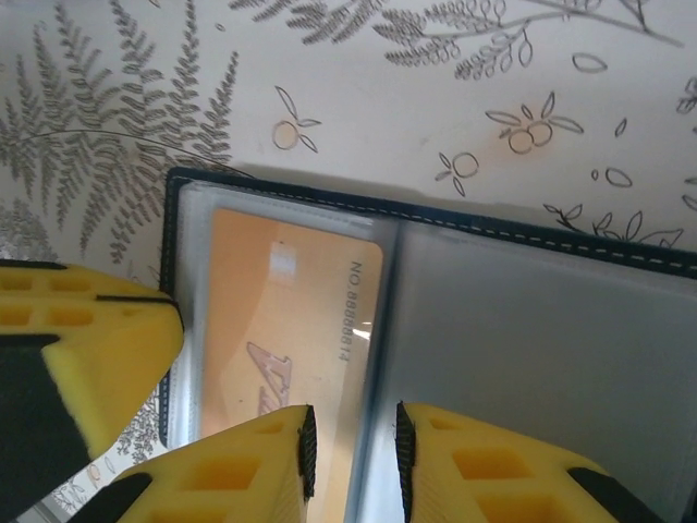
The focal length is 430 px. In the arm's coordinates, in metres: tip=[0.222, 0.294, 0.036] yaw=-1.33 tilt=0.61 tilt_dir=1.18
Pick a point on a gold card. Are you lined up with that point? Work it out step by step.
Gold card: at (294, 288)
Spot straight below the gripper: (395, 390)
Gap right in the image ≈ -0.028 m
Gap up in the image ≈ 0.026 m
Image right, in the arm's axes = (cos(yaw), sin(yaw)) = (cos(-1.33), sin(-1.33)) = (0.238, -0.971)
Image up, in the arm's axes = (-sin(yaw), cos(yaw)) = (0.971, 0.238)
Move = gap right × image right + gap up × image up = -0.028 × (0.238, -0.971) + 0.026 × (0.971, 0.238) = (0.019, 0.033) m
New position = tip + move = (0.222, 0.294) + (0.019, 0.033) = (0.241, 0.327) m
Distance to move = √(0.019² + 0.033²) = 0.038 m
Lined up (within 0.02 m)? 0.038 ≥ 0.02, so no
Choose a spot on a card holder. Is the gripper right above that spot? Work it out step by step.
Card holder: at (528, 329)
Spot straight below the gripper: (395, 390)
Gap right in the image ≈ 0.032 m
Gap up in the image ≈ 0.019 m
Image right, in the arm's axes = (cos(yaw), sin(yaw)) = (cos(-1.33), sin(-1.33)) = (0.238, -0.971)
Image up, in the arm's axes = (-sin(yaw), cos(yaw)) = (0.971, 0.238)
Move = gap right × image right + gap up × image up = 0.032 × (0.238, -0.971) + 0.019 × (0.971, 0.238) = (0.026, -0.027) m
New position = tip + move = (0.222, 0.294) + (0.026, -0.027) = (0.248, 0.267) m
Distance to move = √(0.026² + (-0.027)²) = 0.037 m
Lined up (within 0.02 m)? 0.037 ≥ 0.02, so no
